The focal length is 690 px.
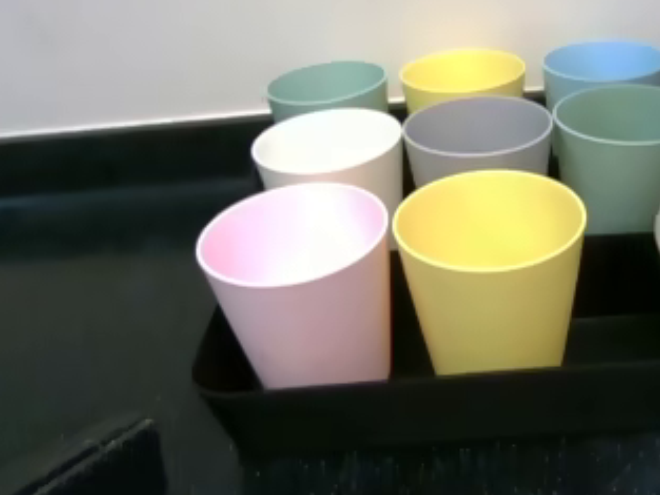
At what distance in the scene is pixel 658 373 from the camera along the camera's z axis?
0.240 m

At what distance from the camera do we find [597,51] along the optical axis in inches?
16.00

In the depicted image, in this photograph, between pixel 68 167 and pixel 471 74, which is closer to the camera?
pixel 471 74

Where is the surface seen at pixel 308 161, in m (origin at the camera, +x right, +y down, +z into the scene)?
(-0.009, -0.045, 0.368)

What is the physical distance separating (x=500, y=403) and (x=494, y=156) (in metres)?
0.112

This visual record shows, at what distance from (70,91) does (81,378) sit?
0.247 meters

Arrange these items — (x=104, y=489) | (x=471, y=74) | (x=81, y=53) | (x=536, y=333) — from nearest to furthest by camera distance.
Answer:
(x=104, y=489), (x=536, y=333), (x=471, y=74), (x=81, y=53)

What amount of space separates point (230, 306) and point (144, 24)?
30.2 cm

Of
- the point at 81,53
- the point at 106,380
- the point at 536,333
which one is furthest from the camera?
the point at 81,53

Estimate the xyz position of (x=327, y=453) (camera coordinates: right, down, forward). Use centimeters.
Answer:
(0.0, 8.7, 29.2)

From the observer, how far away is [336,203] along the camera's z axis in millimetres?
298

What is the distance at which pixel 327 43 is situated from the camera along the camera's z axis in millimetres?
478

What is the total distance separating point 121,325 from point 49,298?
0.065 meters

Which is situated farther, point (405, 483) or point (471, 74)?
point (471, 74)

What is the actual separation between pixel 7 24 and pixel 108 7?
0.074 m

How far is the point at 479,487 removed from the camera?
26.0 cm

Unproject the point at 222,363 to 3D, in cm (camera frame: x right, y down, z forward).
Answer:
(-4.5, 5.0, 30.7)

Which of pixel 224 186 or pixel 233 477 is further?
pixel 224 186

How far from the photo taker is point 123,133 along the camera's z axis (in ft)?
1.740

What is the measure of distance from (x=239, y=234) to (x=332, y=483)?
0.355 feet

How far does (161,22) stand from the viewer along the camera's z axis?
49.2cm

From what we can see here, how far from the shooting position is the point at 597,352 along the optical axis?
0.305m

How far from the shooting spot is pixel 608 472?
0.252 metres
